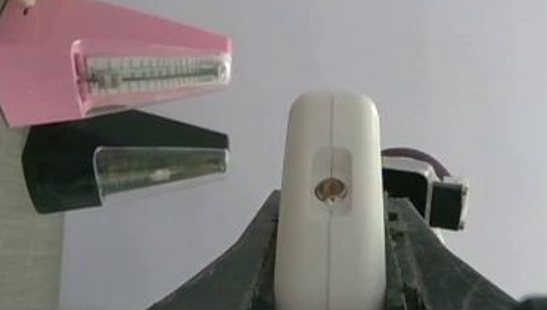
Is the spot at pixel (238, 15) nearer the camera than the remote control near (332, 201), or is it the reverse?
The remote control near (332, 201).
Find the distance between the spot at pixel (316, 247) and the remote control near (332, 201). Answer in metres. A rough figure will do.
0.01m.
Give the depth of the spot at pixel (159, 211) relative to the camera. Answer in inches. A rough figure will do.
35in.
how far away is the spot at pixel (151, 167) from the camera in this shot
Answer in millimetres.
701mm.
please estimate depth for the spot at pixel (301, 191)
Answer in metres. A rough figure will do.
0.11m.
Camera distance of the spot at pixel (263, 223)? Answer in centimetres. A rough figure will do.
12cm.
